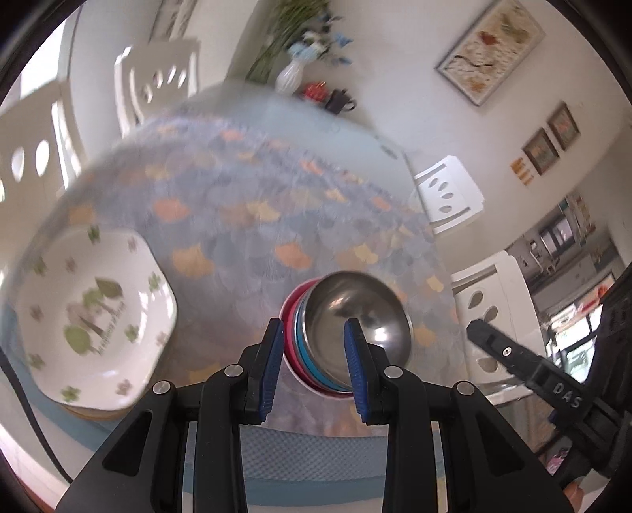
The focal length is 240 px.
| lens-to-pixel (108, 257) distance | 19.4 centimetres. |
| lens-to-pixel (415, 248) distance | 52.9 centimetres. |
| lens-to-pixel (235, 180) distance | 38.7 centimetres. |
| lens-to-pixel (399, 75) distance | 72.4 centimetres. |
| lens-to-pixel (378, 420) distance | 6.9 centimetres. |
